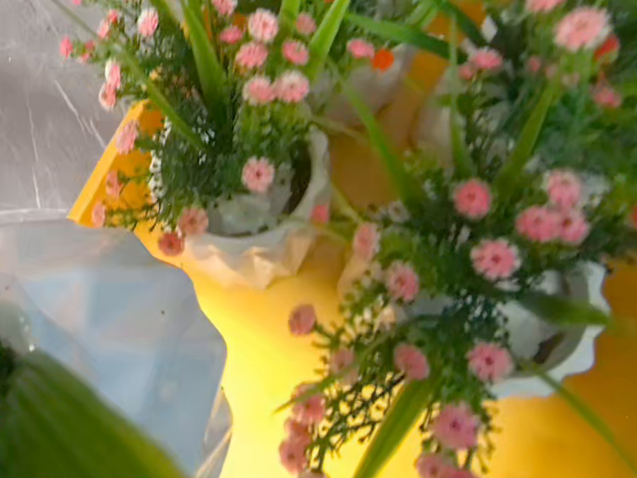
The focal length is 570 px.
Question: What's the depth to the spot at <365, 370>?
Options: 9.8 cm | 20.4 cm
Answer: 20.4 cm

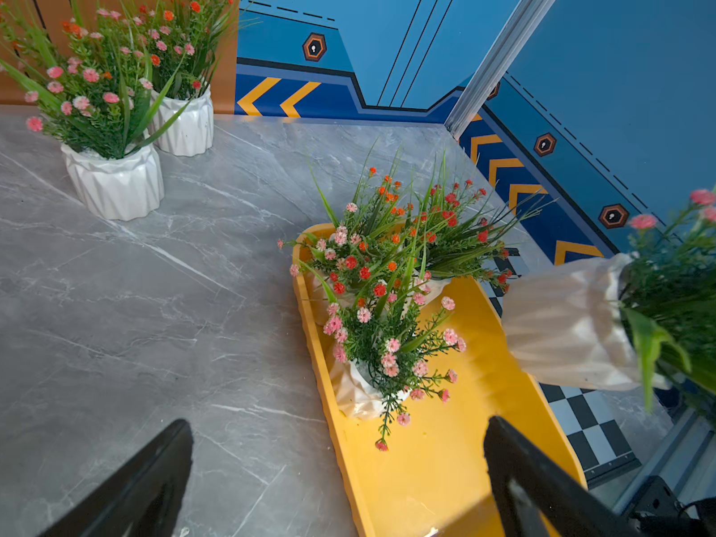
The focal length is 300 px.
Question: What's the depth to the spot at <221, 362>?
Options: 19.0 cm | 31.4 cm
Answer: 31.4 cm

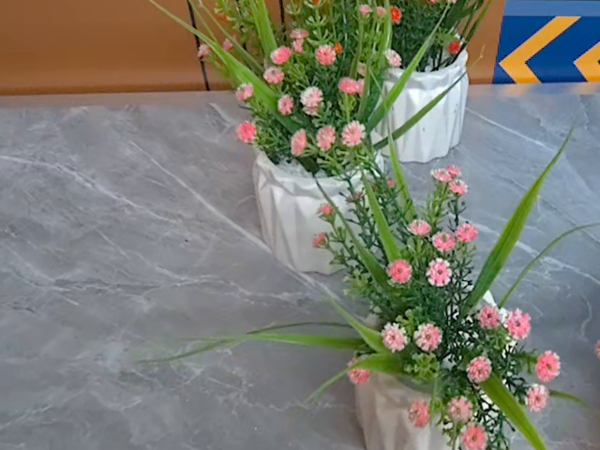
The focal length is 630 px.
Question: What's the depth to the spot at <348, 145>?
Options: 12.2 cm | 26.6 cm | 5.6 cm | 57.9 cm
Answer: 26.6 cm

